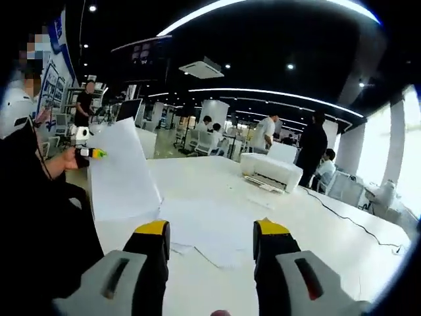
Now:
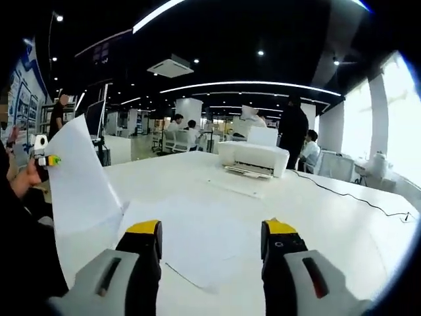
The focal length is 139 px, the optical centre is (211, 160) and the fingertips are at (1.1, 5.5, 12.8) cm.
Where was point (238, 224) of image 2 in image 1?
[250, 226]
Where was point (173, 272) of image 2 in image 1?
[199, 254]
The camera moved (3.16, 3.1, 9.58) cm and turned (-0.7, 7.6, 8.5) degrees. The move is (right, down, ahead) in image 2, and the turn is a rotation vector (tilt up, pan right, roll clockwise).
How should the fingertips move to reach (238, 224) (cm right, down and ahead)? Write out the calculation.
Same point in image 1: (250, 226)
Lens distortion: too large to triangulate
Depth ≈ 31.4 cm
Right of the camera ≈ 6.8 cm
Down from the camera ≈ 15.9 cm
From the fingertips = (right, down, depth) - fingertips = (6.8, 15.9, 31.4) - (1.1, 5.5, 12.8) = (5.7, 10.4, 18.6) cm
Between the fingers? no
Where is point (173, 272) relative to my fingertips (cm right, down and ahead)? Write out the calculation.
Same point in image 1: (199, 254)
Lens distortion: too large to triangulate
Depth ≈ 16.2 cm
Right of the camera ≈ -5.9 cm
Down from the camera ≈ 17.9 cm
From the fingertips = (right, down, depth) - fingertips = (-5.9, 17.9, 16.2) - (1.1, 5.5, 12.8) = (-7.0, 12.4, 3.4) cm
Between the fingers? no
